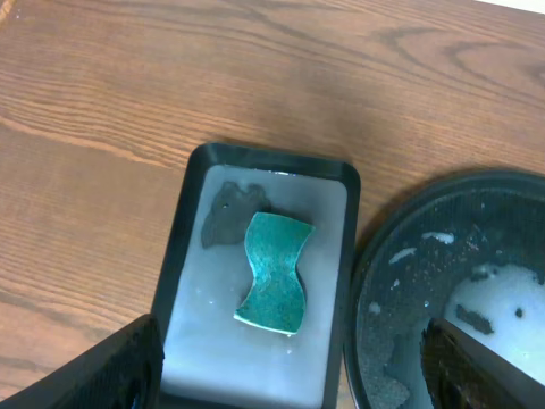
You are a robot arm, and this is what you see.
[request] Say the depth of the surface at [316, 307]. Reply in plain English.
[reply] 38.7 cm from the camera.
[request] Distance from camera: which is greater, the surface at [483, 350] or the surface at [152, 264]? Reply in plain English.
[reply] That's the surface at [152, 264].
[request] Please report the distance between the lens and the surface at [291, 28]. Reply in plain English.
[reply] Somewhere near 49.9 cm.
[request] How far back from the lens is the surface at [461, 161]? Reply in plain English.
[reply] Close to 43.0 cm.
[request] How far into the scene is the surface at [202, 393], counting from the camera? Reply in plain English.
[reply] Somewhere near 36.8 cm.
